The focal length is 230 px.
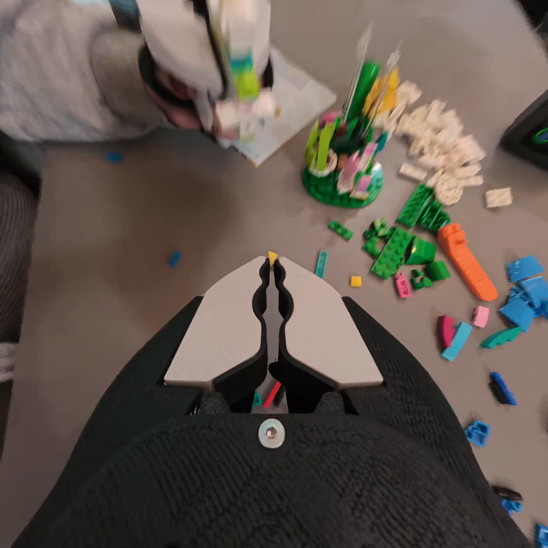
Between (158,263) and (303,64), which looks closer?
(158,263)

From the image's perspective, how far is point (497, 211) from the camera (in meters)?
0.22

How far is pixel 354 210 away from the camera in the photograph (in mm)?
226

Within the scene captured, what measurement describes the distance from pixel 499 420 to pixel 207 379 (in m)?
0.24

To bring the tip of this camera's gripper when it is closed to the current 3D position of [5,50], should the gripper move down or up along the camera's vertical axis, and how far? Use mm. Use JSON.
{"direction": "up", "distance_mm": 181}

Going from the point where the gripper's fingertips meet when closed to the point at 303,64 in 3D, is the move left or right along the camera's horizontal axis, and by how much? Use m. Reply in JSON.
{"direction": "right", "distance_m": 0.036}

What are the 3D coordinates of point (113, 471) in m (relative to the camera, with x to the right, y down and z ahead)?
(-0.031, 0.038, 0.044)

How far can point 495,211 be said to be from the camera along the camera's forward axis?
0.725 ft

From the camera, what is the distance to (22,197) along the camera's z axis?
251 mm

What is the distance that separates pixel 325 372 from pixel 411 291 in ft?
0.57

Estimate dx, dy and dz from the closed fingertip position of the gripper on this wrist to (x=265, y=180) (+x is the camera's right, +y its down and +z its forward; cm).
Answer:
(-0.9, -8.8, 9.2)

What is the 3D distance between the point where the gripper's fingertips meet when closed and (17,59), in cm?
28.6

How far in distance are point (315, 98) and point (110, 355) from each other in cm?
33.4

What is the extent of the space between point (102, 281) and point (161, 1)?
0.20m

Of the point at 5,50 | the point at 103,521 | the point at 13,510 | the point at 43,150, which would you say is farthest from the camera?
the point at 43,150

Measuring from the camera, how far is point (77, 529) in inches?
1.50

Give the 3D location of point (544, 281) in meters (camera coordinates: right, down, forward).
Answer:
(0.230, 0.007, 0.195)

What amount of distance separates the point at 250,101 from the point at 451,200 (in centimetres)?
22.1

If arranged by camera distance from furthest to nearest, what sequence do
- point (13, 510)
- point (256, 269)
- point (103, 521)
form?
point (13, 510) → point (256, 269) → point (103, 521)

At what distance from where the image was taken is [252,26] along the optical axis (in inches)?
2.76

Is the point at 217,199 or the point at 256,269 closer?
the point at 256,269

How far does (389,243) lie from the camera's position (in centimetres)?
20.9

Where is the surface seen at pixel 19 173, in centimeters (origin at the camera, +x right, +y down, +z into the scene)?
(-30.5, -12.0, 27.5)

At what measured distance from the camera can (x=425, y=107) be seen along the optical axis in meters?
0.25

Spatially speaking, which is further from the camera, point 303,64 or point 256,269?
point 303,64

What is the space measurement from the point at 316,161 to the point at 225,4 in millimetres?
152

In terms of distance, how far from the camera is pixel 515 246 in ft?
0.69
